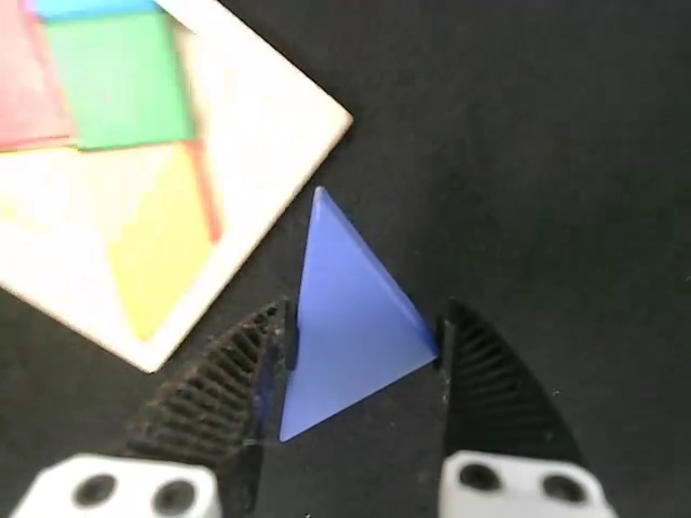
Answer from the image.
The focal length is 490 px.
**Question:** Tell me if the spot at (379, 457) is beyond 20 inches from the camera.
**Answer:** No.

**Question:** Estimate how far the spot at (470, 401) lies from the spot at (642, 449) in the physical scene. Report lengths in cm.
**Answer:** About 16.6 centimetres.

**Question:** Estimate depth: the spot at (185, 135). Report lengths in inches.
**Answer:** About 6.2 inches.

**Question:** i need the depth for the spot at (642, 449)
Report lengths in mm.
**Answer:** About 210 millimetres.

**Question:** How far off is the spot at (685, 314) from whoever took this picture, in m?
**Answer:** About 0.186 metres.

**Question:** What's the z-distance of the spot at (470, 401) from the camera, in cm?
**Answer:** About 9.5 centimetres.

